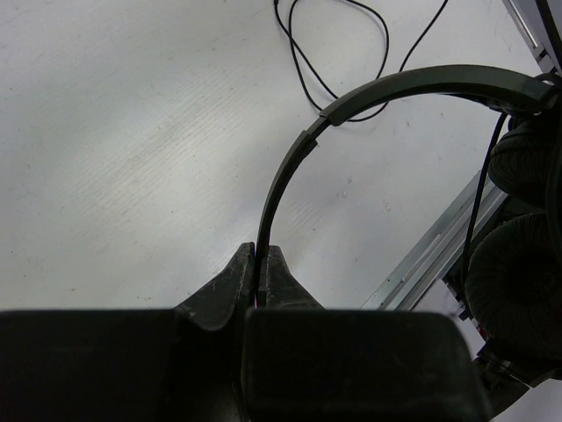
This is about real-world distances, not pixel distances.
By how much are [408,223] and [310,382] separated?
37.6 centimetres

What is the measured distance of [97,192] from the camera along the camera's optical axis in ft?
0.900

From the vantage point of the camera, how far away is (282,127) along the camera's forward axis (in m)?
0.329

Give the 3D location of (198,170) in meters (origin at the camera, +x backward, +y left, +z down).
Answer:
(-0.302, 0.067, -0.039)

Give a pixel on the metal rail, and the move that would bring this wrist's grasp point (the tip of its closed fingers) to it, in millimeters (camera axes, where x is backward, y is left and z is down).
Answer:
[430, 255], offset (-238, -182, 30)

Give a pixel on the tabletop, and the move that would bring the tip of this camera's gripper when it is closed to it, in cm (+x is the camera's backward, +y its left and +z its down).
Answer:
[133,132], offset (-13.5, 11.2, -8.5)

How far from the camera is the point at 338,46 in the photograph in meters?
0.352

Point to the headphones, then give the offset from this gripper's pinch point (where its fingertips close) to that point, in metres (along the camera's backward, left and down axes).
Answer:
(386, 88), offset (0.039, -0.042, -0.057)

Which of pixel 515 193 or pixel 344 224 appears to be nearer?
pixel 515 193

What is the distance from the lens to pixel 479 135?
1.366ft

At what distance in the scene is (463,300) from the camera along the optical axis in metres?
0.397

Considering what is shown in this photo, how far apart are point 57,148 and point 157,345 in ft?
0.932

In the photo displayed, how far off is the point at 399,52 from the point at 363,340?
1.366ft

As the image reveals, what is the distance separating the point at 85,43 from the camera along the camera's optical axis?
0.897 ft

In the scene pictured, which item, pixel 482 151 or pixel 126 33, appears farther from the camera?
pixel 482 151

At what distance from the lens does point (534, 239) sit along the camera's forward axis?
0.520ft

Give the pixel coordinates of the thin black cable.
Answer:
[312, 69]

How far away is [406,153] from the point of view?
378mm

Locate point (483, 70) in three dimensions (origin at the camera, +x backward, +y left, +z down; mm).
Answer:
(-108, -66, -46)

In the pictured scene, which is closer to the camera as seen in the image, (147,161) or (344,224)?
(147,161)

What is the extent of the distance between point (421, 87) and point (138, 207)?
24.0cm
